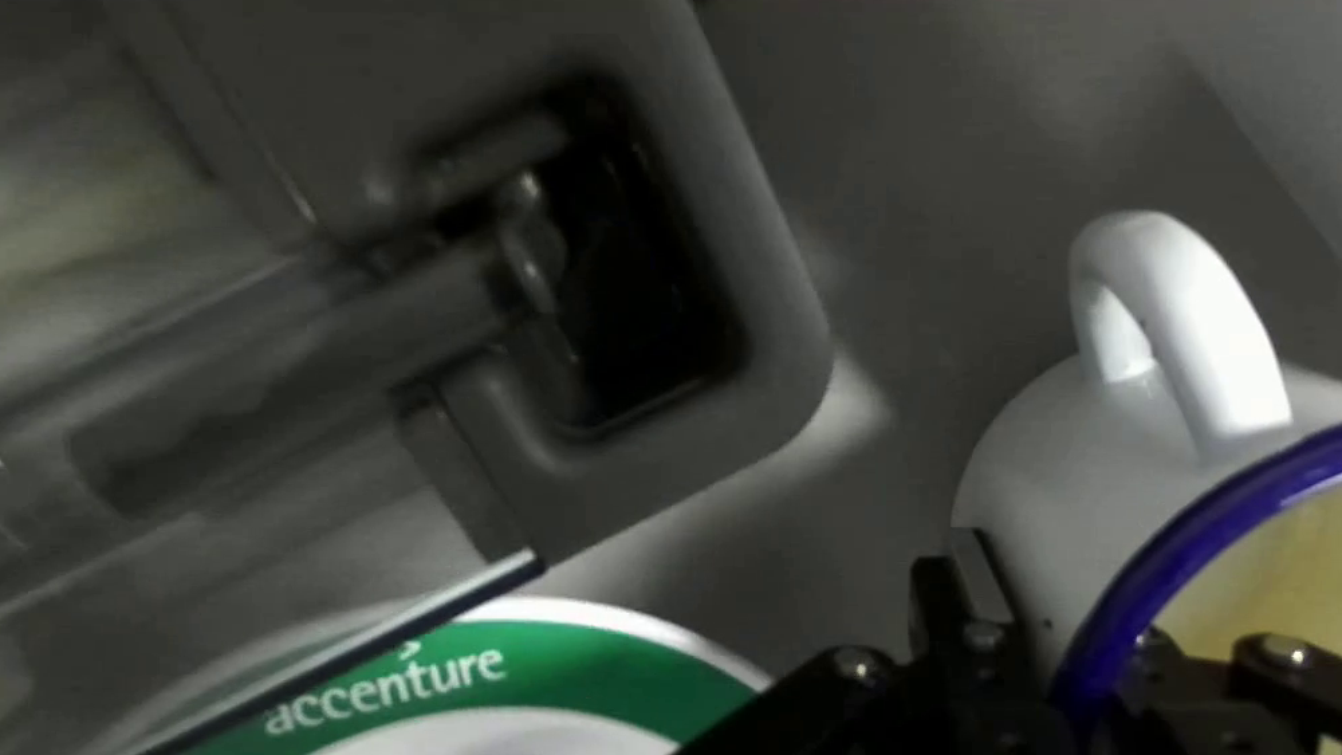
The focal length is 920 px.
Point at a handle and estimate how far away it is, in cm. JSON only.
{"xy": [1212, 334], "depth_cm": 11.9}
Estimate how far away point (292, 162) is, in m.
0.098
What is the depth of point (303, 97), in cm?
9.6
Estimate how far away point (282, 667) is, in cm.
12.3
